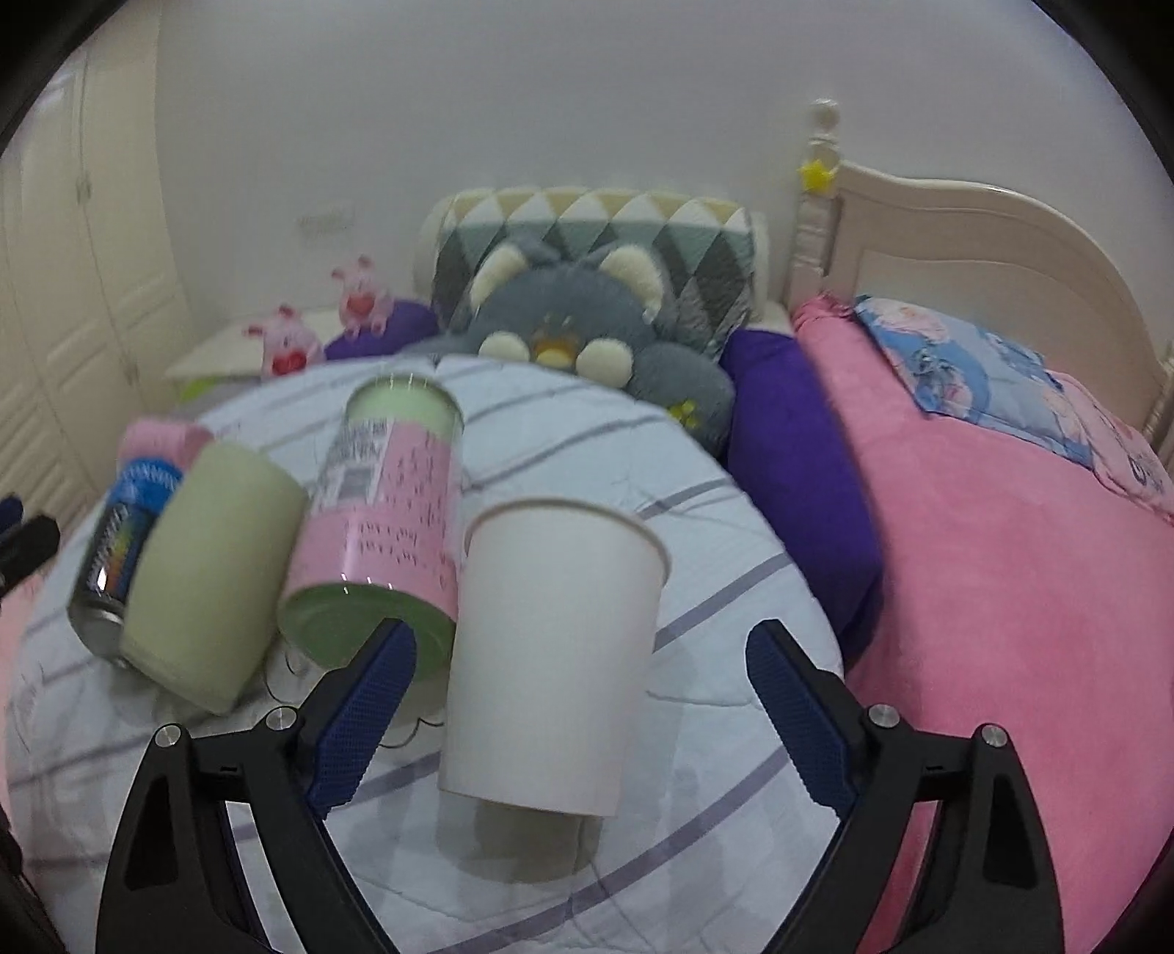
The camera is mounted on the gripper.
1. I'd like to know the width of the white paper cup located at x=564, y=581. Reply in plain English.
Best guess: 5.5 cm.
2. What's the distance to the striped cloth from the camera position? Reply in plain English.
11.3 cm.
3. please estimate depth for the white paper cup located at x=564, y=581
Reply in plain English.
It's roughly 12.1 cm from the lens.
